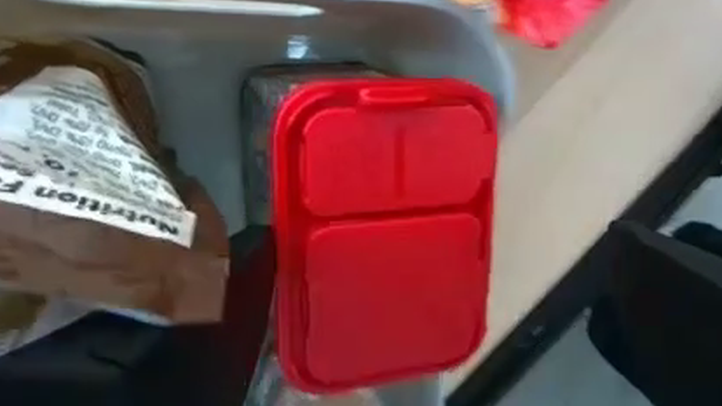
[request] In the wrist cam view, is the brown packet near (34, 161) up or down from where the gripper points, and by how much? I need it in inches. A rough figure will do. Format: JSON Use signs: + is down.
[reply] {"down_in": -1}
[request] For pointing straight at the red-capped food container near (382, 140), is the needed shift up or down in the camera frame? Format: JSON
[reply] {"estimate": "up"}
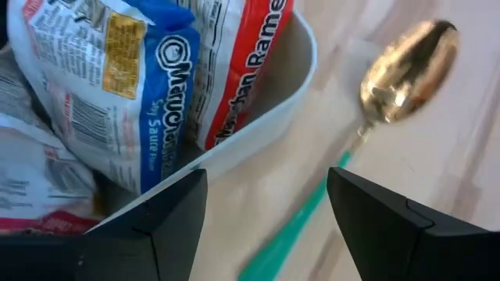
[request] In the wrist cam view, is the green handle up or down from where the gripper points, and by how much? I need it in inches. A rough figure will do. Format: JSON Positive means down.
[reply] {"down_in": 3}
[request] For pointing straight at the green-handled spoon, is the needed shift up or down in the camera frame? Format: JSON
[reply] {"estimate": "up"}
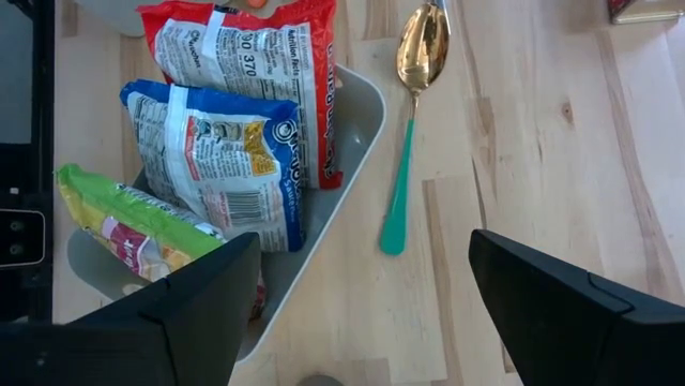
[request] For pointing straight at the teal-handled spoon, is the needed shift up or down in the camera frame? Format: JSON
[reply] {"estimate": "up"}
